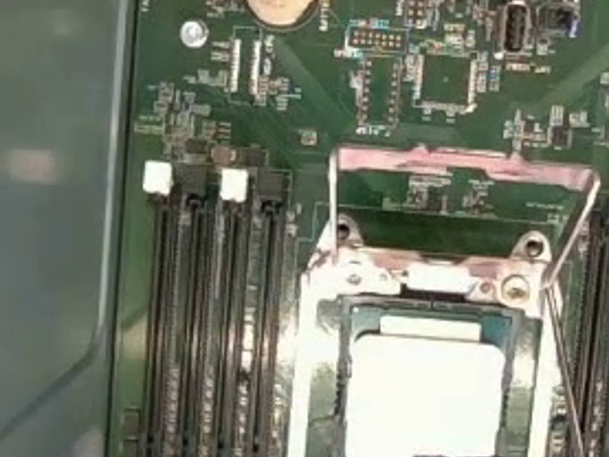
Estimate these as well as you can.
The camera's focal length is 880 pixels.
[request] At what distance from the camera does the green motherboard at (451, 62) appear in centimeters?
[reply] Looking through the camera, the green motherboard at (451, 62) is about 24.6 cm away.
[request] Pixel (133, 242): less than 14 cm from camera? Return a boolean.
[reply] False
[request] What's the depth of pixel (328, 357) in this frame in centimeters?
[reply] Pixel (328, 357) has a depth from the camera of 25.8 cm.
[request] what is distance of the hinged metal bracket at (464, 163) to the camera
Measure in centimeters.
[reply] The hinged metal bracket at (464, 163) sits 24.9 cm from the camera.
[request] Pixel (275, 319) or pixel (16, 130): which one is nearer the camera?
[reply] Between pixel (275, 319) and pixel (16, 130), the one that comes first in depth is pixel (16, 130).
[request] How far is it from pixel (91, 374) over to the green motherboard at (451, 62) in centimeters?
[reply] The straight-line distance between pixel (91, 374) and the green motherboard at (451, 62) is 13.4 cm.
